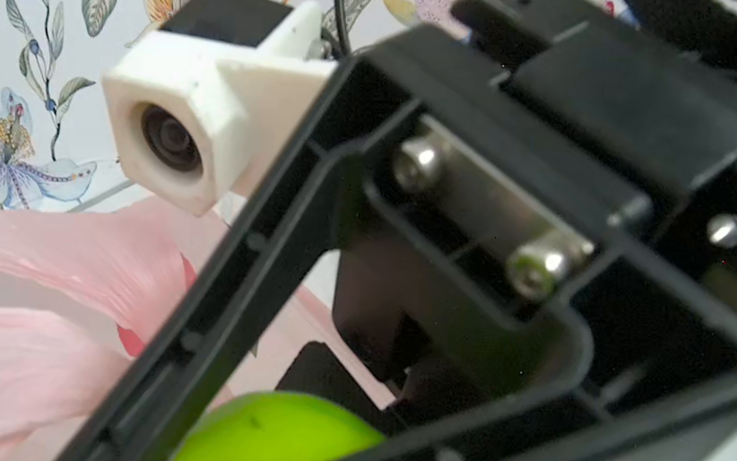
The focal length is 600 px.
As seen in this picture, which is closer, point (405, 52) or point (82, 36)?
point (405, 52)

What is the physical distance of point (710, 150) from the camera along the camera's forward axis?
0.080 meters

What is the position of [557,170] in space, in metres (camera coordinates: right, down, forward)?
(0.021, -0.006, 0.077)

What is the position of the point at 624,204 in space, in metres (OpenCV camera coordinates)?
(0.028, -0.002, 0.074)

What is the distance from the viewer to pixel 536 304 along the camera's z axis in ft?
0.239

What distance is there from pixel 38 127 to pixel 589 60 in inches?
26.08

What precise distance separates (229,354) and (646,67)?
63 mm

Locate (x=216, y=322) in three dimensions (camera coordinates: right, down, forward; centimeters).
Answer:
(-1.9, 1.1, 7.2)

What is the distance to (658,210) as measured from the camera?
78mm

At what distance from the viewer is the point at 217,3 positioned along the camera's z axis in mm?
143

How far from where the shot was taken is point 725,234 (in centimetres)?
8.1

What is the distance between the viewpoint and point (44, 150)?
0.634m

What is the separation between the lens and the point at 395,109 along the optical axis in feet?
0.283

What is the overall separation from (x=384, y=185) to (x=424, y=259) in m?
0.012

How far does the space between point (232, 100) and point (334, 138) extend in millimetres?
53

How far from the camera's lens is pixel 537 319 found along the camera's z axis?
0.070 metres

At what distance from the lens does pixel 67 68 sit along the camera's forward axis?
64.4cm

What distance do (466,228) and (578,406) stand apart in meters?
0.025
